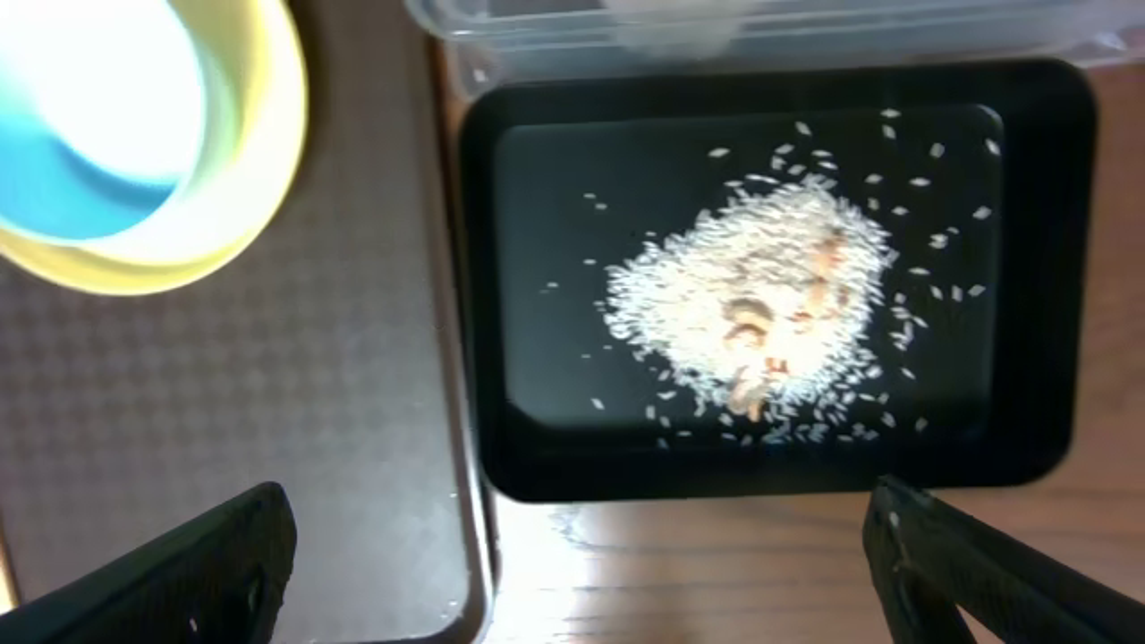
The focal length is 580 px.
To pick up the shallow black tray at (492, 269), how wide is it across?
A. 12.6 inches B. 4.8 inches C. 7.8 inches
C
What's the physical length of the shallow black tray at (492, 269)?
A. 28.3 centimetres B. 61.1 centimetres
A
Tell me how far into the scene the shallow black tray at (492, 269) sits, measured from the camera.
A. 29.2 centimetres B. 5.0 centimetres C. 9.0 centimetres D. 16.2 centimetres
A
